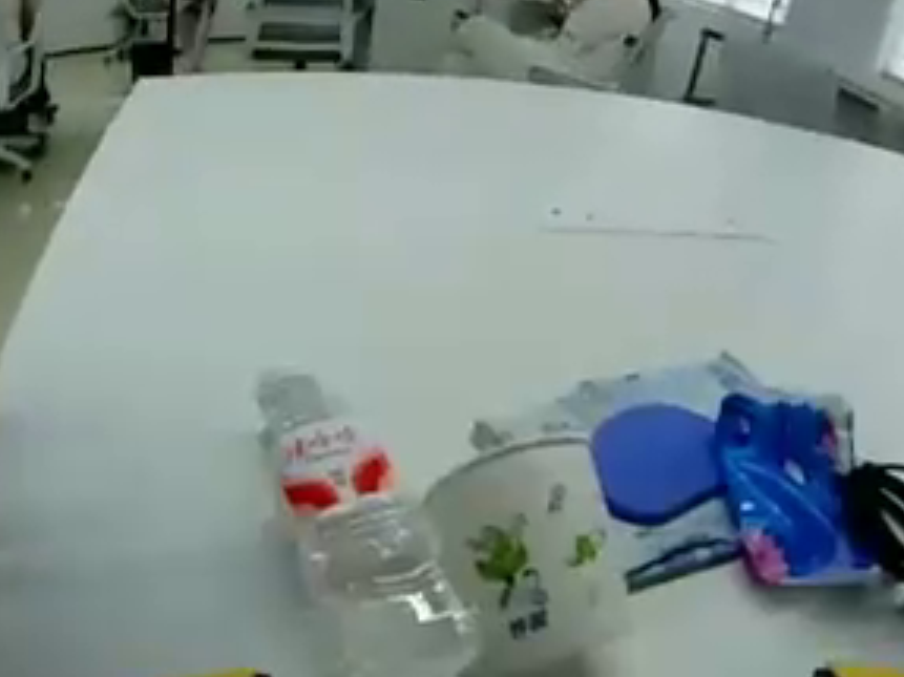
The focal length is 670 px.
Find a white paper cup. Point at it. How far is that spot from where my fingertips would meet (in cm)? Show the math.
Where the fingertips would meet: at (529, 642), depth ≈ 12.4 cm
White paper cup: at (524, 524), depth ≈ 24.2 cm
Ahead = object depth − fingertip depth = 24.2 − 12.4 = 11.8 cm
Right of the fingertips ≈ -0.4 cm
Down from the fingertips ≈ 0.0 cm
Distance = √(ahead² + right² + down²) = √(11.8² + (-0.4)² + 0.0²) = 11.8 cm
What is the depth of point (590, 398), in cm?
39.7
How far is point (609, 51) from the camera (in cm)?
217.4
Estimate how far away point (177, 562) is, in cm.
26.4
